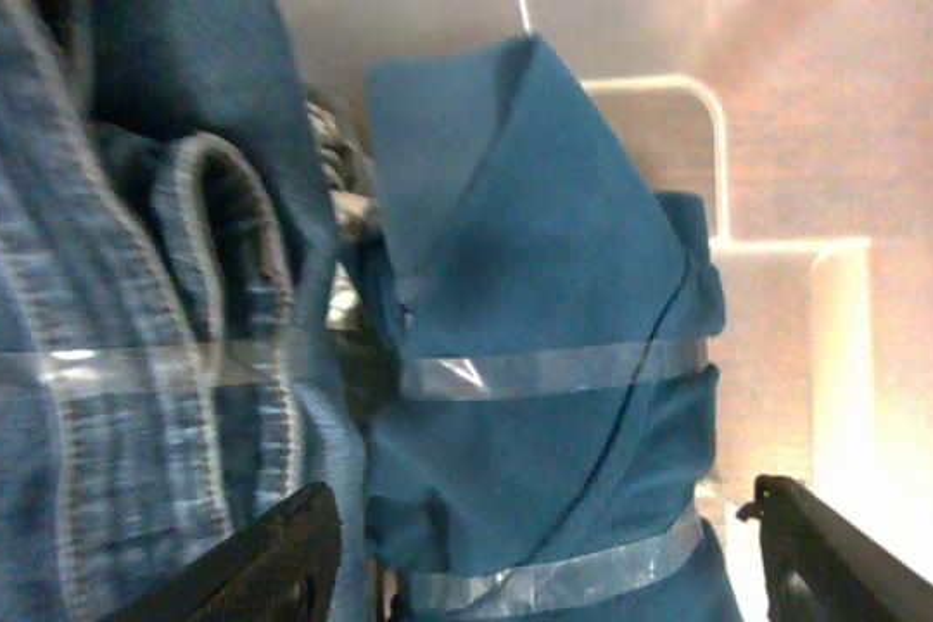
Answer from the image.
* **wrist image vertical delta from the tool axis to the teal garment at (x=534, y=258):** Up: 1.6 cm
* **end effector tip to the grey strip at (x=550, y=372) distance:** 7.1 cm
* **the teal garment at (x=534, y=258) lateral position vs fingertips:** Right: 0.3 cm
